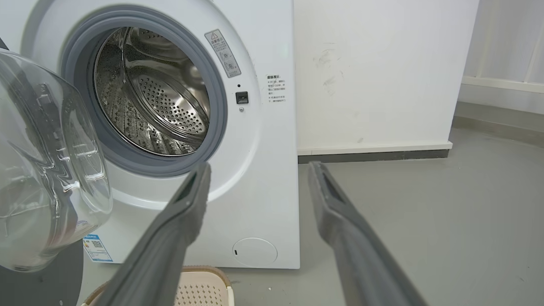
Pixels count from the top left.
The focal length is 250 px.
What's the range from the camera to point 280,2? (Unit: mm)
about 371 mm

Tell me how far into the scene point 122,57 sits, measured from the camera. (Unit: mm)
about 783 mm

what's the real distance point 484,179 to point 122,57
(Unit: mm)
about 1368 mm

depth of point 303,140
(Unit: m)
about 1.117 m

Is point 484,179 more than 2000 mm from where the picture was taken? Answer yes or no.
no

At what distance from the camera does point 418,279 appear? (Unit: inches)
about 24.3 in

